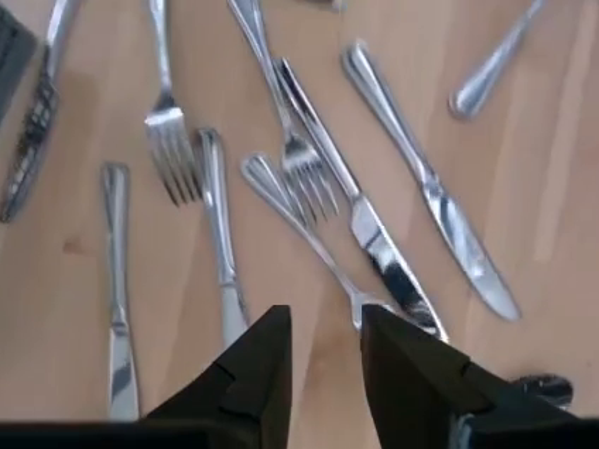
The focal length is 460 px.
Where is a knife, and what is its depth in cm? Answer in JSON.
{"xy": [457, 230], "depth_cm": 30.5}
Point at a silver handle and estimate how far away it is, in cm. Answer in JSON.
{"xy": [300, 103], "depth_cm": 32.1}
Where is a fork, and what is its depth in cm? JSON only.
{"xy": [164, 122], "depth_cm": 31.2}
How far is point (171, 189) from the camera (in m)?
0.324
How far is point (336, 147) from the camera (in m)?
0.317
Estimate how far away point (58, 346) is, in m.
0.326
